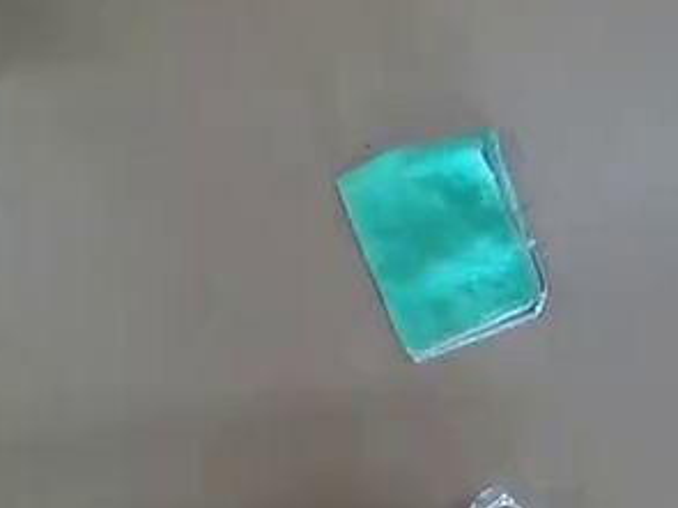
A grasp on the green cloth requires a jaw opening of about 0.115 m.
